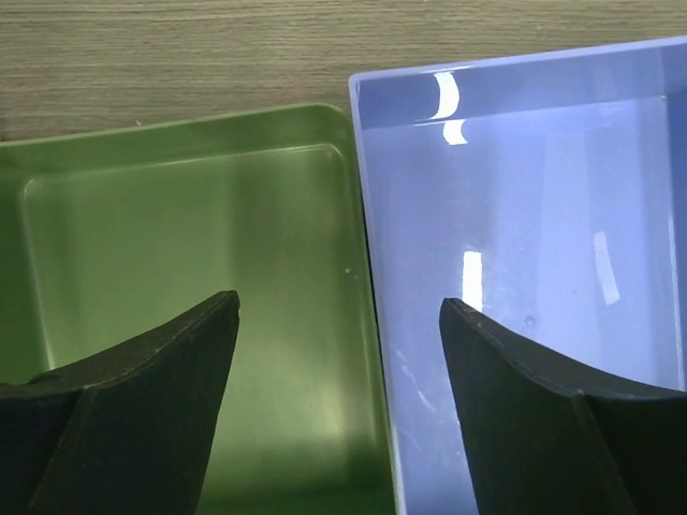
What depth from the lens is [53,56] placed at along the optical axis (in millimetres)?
213

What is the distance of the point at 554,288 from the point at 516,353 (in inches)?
5.75

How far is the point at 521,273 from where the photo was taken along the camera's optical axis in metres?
0.218

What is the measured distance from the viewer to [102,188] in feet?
0.720

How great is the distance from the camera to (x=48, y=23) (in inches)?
8.35

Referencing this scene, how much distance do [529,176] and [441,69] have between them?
0.317 feet

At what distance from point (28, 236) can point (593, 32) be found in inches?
12.22

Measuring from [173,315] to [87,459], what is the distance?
16.8 cm

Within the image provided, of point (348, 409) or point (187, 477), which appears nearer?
point (187, 477)

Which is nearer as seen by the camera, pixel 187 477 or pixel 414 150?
pixel 187 477

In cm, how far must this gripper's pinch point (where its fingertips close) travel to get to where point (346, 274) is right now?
7.2

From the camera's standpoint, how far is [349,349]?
0.223m

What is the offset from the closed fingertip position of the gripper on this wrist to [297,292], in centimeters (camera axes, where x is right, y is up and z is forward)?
(-2.2, -0.1, 7.2)

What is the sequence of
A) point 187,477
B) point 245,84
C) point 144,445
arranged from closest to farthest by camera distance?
point 144,445 < point 187,477 < point 245,84

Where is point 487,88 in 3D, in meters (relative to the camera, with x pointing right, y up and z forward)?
(0.057, 0.067, 0.167)

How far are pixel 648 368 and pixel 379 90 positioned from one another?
0.662ft

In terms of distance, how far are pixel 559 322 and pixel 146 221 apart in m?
0.224

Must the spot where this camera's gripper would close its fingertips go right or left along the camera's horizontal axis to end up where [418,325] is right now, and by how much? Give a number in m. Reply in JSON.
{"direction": "right", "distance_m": 0.041}

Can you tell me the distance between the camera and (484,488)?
102 mm

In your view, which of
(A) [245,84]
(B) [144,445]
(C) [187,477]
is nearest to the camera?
(B) [144,445]

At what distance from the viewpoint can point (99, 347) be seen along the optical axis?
225 millimetres

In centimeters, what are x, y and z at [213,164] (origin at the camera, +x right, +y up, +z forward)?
(-6.8, 4.8, 21.7)

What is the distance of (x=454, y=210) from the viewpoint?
216mm

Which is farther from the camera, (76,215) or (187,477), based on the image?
(76,215)

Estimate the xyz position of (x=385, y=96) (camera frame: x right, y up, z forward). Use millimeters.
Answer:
(16, 63, 164)

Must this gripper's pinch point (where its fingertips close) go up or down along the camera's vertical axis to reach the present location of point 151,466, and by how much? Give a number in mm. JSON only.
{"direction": "down", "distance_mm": 25}

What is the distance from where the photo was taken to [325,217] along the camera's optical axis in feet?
0.716
